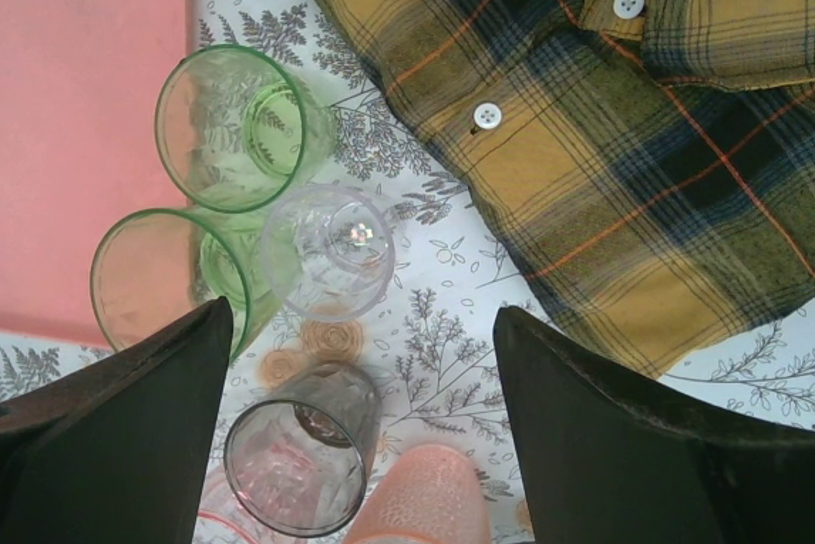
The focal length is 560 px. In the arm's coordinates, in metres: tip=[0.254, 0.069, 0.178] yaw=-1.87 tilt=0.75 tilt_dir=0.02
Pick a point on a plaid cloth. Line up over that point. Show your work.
Plaid cloth: pixel (645, 181)
Going straight down, the gripper lands at: (449, 230)
Error right in the image ≈ 0.091 m
Error up in the image ≈ 0.031 m
Image right, in the arm's axes = (cos(yaw), sin(yaw)) = (cos(-1.87), sin(-1.87)) = (-0.295, -0.956)
Image up, in the arm's axes = (-sin(yaw), cos(yaw)) = (0.956, -0.295)
Move = error right * image right + error up * image up = 0.091 * (-0.295, -0.956) + 0.031 * (0.956, -0.295) = (0.003, -0.096) m
Goal = tip + move = (0.254, 0.069) + (0.003, -0.096) = (0.257, -0.027) m
Length of the move = sqrt(0.003^2 + (-0.096)^2) = 0.096 m
Lined up to begin with (within 0.02 m)? 0.096 >= 0.02, so no
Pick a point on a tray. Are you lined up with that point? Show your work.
Tray: pixel (50, 14)
Going straight down, the gripper lands at: (449, 230)
Error right in the image ≈ -0.246 m
Error up in the image ≈ 0.124 m
Image right, in the arm's axes = (cos(yaw), sin(yaw)) = (cos(-1.87), sin(-1.87)) = (-0.295, -0.956)
Image up, in the arm's axes = (-sin(yaw), cos(yaw)) = (0.956, -0.295)
Move = error right * image right + error up * image up = -0.246 * (-0.295, -0.956) + 0.124 * (0.956, -0.295) = (0.191, 0.199) m
Goal = tip + move = (0.254, 0.069) + (0.191, 0.199) = (0.445, 0.268) m
Length of the move = sqrt(0.191^2 + 0.199^2) = 0.276 m
Lined up (within 0.02 m)? 0.276 >= 0.02, so no
